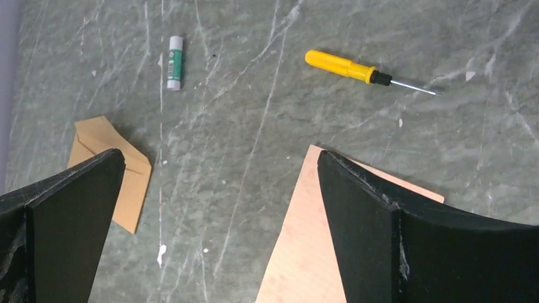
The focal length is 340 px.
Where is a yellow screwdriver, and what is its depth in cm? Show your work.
Position in the image: (328, 62)
Opposite edges: (305, 56), (440, 95)
Apparent size = √((440 − 305)² + (95 − 56)²) = 141 px
True size ≈ 14.5 cm
Depth = focal length × true size / apparent size = 340 × 14.5 / 141 = 35.0 cm
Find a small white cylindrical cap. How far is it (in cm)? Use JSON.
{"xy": [175, 40], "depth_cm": 51.8}
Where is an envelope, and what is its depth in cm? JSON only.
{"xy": [97, 138], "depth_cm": 59.6}
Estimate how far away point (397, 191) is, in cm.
9.3
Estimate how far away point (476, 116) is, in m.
0.312
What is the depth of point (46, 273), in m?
0.089
